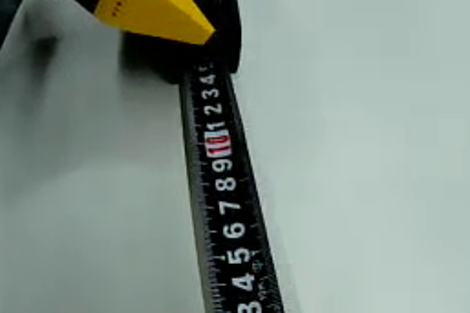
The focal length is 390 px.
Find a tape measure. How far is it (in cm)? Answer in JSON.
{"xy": [245, 302], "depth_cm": 11.6}
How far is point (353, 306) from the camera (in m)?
0.136
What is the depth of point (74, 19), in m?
0.231
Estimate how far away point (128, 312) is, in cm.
13.7
